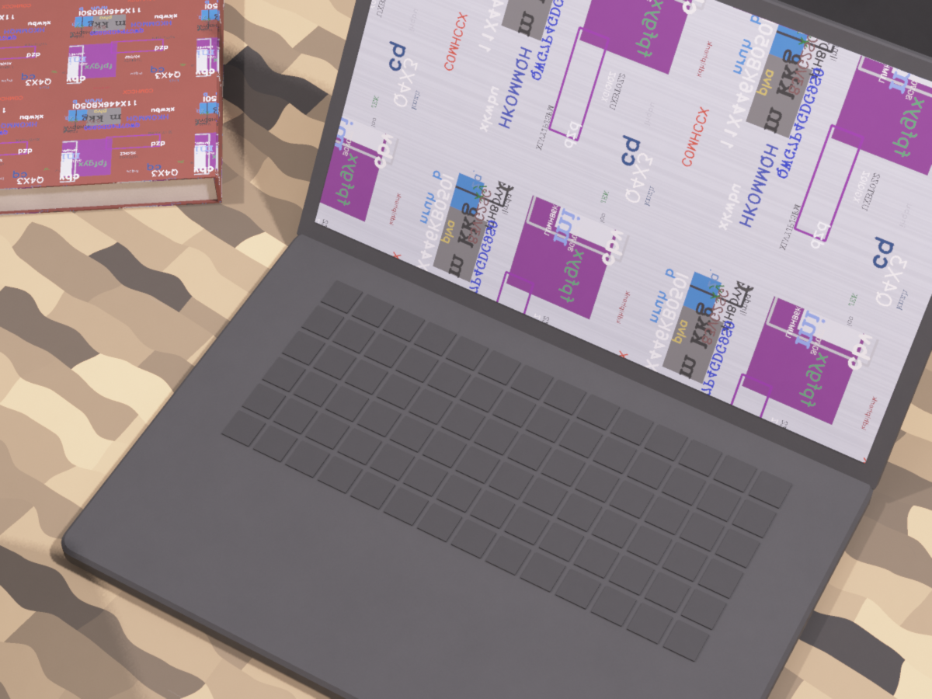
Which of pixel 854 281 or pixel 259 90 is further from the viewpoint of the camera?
pixel 259 90

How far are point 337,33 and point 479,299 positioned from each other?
228mm

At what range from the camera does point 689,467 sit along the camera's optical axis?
1.012m

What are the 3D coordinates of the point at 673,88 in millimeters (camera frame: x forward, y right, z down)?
(993, 101, -127)

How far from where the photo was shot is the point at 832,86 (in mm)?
960

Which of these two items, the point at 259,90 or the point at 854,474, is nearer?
the point at 854,474

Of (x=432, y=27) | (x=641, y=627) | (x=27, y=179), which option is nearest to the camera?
(x=641, y=627)

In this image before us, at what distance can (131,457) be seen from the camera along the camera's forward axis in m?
1.021

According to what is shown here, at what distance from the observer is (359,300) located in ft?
3.532

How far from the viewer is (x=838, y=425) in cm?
100.4

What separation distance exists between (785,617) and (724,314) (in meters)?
0.153

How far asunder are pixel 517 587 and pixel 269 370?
0.588 feet

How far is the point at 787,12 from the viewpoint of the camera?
3.150ft

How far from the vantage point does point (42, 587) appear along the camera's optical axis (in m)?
0.992

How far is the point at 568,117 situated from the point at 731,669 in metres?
0.283

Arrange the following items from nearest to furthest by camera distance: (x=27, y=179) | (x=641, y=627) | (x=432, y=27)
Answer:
(x=641, y=627) < (x=432, y=27) < (x=27, y=179)

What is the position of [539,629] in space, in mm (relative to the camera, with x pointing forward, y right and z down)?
(962, 35, 132)

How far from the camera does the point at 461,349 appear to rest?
1.056m

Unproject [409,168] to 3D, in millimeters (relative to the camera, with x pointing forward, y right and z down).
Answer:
(1065, -29, -95)

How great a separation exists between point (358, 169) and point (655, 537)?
25.4cm

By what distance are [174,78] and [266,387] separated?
216mm

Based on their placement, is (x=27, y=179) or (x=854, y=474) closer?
(x=854, y=474)

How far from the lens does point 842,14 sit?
1366 millimetres
